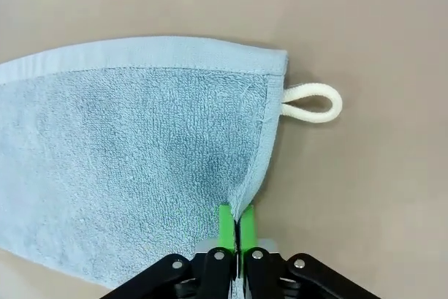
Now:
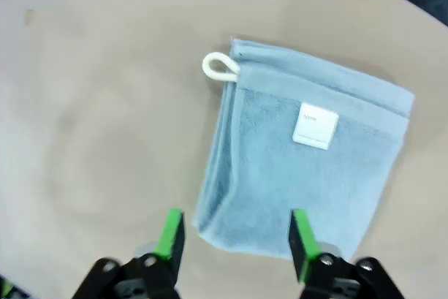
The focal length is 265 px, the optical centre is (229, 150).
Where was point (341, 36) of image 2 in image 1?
[21, 41]
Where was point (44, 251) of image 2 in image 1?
out of view
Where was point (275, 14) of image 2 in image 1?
out of view
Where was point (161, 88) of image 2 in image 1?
out of view
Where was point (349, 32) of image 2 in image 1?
[25, 30]
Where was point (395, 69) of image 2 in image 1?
[76, 34]
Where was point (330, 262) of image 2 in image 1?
on the gripper
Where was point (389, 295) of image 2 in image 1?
on the gripper
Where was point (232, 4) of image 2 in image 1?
out of view
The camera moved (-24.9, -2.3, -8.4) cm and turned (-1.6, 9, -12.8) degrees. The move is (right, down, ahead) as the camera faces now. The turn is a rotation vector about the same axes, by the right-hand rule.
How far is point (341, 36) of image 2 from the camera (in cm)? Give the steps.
Match in image 1: (21, 41)
Lens distortion: too large to triangulate
Depth by eye ≈ 19.7 cm
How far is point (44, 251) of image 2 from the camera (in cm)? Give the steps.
Match in image 1: out of view, so can't triangulate
Depth by eye ≈ 30.6 cm
